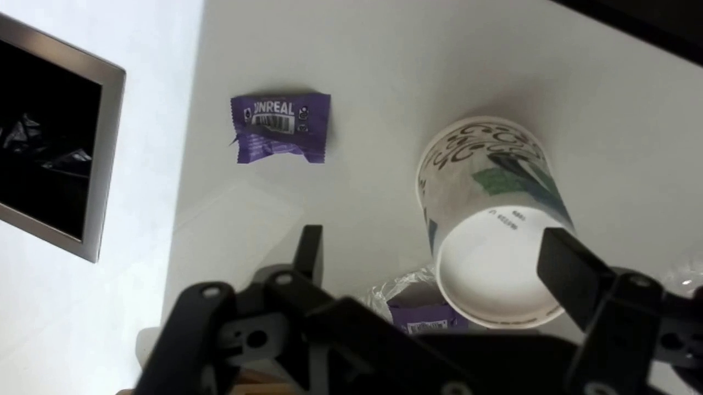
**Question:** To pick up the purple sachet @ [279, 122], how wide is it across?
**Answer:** roughly 40 mm

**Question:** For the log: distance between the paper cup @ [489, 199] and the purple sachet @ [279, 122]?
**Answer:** roughly 164 mm

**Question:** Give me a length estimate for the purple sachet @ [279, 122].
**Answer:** roughly 67 mm

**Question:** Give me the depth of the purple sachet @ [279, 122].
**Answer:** roughly 281 mm

